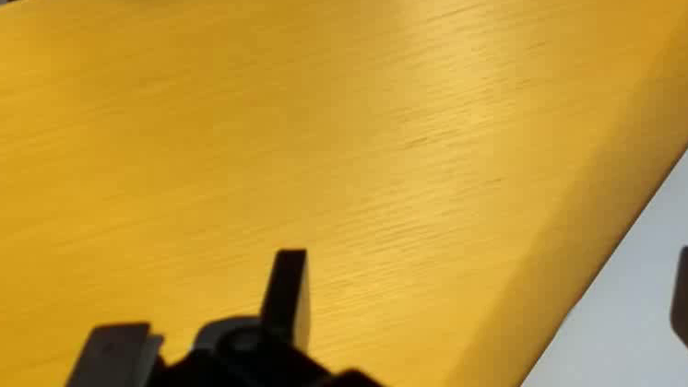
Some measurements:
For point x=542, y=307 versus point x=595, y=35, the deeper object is point x=542, y=307.
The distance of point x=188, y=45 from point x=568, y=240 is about 30.7 cm.
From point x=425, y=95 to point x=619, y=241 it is 19.1 cm.
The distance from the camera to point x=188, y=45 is 45.0 cm.
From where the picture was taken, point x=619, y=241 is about 50.7 cm away.
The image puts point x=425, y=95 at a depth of 46.5 cm.
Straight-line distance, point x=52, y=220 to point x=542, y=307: 37.2 cm.
